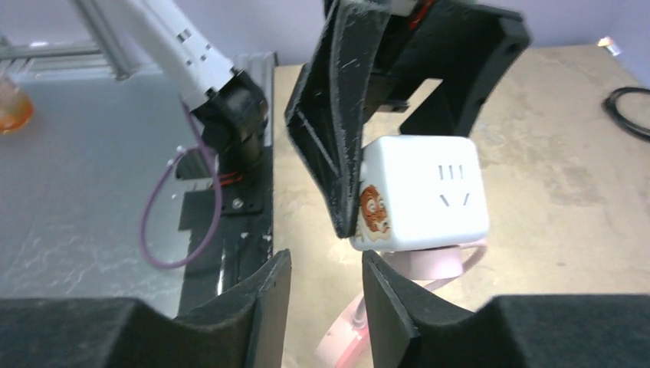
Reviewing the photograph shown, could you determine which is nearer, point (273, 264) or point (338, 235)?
point (273, 264)

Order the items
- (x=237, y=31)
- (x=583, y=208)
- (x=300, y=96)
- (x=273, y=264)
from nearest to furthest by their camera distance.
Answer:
(x=273, y=264) < (x=300, y=96) < (x=583, y=208) < (x=237, y=31)

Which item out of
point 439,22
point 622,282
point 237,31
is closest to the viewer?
point 439,22

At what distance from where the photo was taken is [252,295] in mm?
89

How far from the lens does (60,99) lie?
62.6cm

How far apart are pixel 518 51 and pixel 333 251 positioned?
325mm

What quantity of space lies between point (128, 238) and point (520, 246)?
52.9 centimetres

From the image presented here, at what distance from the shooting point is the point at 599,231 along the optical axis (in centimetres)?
44.9

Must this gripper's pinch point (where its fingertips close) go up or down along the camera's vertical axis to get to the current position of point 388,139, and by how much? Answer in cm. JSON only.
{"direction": "up", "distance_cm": 5.0}

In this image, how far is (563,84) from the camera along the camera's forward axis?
63.3 cm

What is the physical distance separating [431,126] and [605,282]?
0.375m

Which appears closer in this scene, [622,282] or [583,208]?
[622,282]

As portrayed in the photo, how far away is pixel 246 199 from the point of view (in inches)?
18.83

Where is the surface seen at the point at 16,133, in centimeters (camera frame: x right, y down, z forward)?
(-54.9, -9.7, 57.4)

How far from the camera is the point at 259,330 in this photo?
0.075 m

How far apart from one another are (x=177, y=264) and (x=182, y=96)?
0.685ft

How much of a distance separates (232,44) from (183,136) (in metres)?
0.239

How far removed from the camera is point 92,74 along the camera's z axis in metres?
0.671

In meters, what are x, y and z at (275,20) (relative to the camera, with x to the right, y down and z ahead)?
(-0.108, -0.327, 0.643)

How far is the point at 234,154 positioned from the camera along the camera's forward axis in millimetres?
459

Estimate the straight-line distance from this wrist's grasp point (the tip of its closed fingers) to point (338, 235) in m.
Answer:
0.044

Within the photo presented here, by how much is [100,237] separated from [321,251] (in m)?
0.305

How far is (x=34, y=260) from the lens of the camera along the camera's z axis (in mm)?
434

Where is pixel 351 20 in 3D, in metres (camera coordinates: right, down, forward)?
(0.008, -0.070, 0.138)

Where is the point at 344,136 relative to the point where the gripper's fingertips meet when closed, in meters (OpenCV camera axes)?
(0.009, -0.052, 0.017)

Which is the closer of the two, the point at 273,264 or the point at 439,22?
the point at 273,264

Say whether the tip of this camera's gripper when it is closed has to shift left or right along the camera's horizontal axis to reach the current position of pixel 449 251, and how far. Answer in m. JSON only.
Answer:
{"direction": "right", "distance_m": 0.064}
